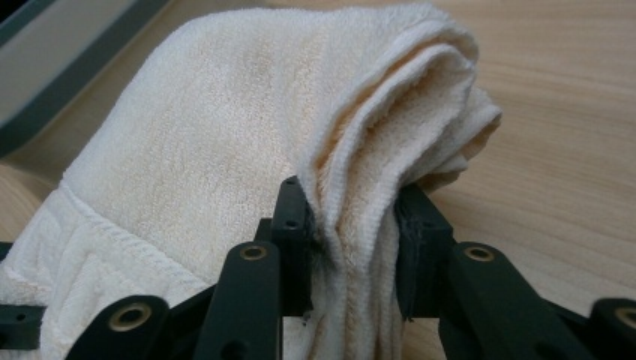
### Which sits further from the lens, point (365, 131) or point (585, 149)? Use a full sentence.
In this photo, of point (585, 149) and point (365, 131), the more distant one is point (585, 149).

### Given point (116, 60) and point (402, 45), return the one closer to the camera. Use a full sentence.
Of point (402, 45) and point (116, 60), the one nearer the lens is point (402, 45).

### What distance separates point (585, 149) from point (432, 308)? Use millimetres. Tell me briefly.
Measured in 3D, the distance from point (585, 149) to point (432, 308) is 133mm.

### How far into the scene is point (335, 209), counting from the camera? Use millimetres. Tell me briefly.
In camera coordinates, point (335, 209) has a depth of 78mm.

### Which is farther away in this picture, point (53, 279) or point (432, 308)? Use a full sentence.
In terms of distance to the camera, between point (53, 279) and point (432, 308) the larger belongs to point (53, 279).

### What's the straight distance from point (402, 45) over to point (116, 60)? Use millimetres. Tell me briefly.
The distance from point (402, 45) to point (116, 60) is 212mm.

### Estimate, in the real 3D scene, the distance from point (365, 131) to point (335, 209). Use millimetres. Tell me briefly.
The Euclidean distance from point (365, 131) to point (335, 209) measures 20mm.

